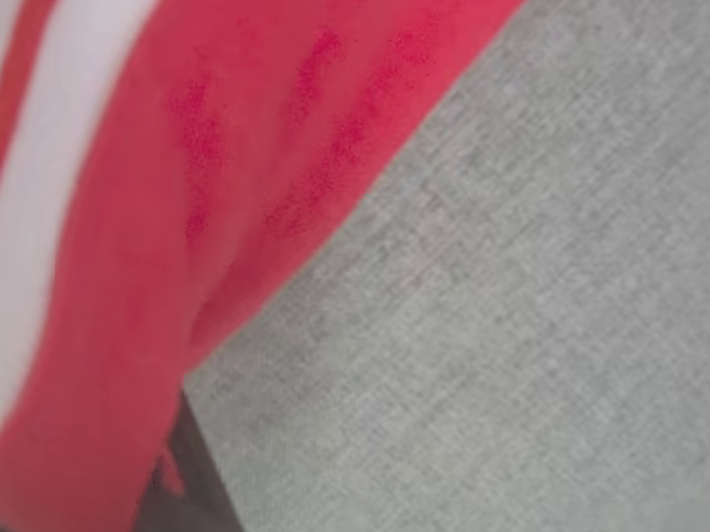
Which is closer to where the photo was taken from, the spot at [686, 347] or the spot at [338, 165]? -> the spot at [338, 165]
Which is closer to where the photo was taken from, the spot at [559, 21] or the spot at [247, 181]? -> the spot at [247, 181]
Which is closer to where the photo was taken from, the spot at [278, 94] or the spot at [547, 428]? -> the spot at [278, 94]
